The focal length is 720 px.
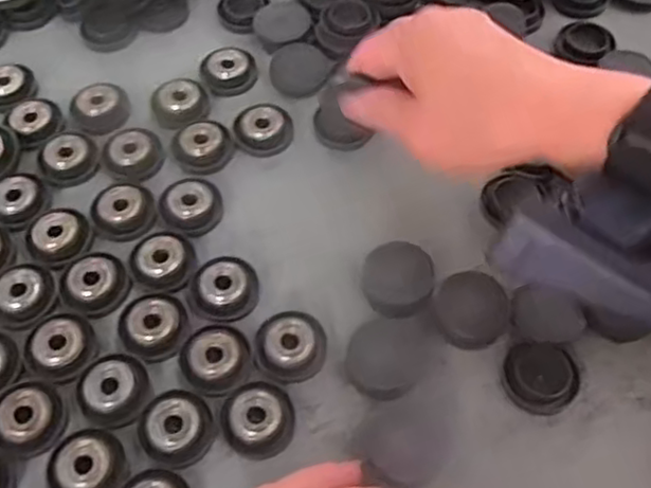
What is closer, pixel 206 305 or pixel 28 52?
pixel 206 305

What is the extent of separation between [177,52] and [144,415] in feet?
0.713

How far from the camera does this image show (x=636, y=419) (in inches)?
12.25

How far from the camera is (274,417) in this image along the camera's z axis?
30.6 centimetres

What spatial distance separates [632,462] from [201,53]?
1.000 ft

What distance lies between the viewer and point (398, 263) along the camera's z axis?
1.114ft

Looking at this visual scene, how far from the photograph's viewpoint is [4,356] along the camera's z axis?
1.058 ft

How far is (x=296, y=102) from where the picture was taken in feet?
1.318

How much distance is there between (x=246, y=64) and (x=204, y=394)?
0.643 feet

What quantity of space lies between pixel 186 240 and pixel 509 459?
17.8 cm

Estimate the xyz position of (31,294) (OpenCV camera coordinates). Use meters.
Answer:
(-0.138, 0.024, 0.337)

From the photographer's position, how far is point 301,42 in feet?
1.374

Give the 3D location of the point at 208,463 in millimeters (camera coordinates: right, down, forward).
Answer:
(-49, 92, 301)

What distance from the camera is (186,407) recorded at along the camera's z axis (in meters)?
0.306

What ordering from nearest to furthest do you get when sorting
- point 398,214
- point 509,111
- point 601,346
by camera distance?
point 509,111 < point 601,346 < point 398,214

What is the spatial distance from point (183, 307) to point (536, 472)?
6.73 inches

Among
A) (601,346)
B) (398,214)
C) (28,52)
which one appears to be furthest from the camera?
(28,52)

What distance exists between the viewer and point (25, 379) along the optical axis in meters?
0.317

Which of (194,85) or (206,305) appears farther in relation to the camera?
(194,85)

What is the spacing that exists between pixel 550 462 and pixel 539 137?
0.438 ft

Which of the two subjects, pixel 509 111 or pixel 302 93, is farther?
pixel 302 93

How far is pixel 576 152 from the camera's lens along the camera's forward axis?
28.0cm

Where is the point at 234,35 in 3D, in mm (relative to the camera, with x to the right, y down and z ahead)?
(-54, -122, 426)
